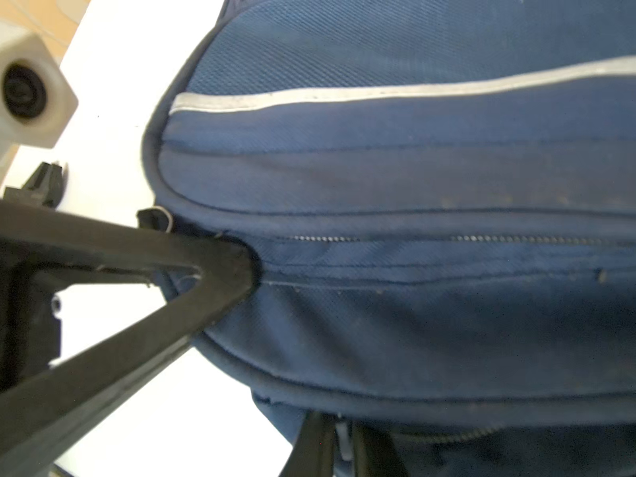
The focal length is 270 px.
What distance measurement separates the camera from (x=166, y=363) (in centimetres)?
8.6

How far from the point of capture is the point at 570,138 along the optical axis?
0.203 feet

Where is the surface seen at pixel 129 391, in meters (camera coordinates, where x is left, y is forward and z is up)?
(0.054, 0.084, -0.041)

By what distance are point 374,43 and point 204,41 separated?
72 mm

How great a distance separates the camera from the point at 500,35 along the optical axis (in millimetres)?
82

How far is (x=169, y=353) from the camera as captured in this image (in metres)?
0.082

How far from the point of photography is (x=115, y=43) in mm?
408

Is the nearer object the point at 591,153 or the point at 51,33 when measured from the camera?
the point at 591,153

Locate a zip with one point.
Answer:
[510,239]

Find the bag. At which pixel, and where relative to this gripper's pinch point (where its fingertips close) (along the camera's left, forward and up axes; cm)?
(448, 165), offset (-2.7, -2.7, 6.7)

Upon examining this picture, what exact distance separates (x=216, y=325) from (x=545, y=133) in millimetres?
106

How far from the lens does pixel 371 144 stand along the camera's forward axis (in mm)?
78

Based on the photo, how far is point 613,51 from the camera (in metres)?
0.070

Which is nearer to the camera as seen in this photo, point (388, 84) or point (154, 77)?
point (388, 84)

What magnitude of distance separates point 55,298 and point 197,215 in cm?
5.1

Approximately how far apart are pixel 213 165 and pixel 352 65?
5.7 cm

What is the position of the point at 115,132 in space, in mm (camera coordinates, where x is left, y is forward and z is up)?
(254, 360, 126)

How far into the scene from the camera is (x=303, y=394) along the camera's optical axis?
0.072m

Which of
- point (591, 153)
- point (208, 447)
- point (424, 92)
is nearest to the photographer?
point (591, 153)
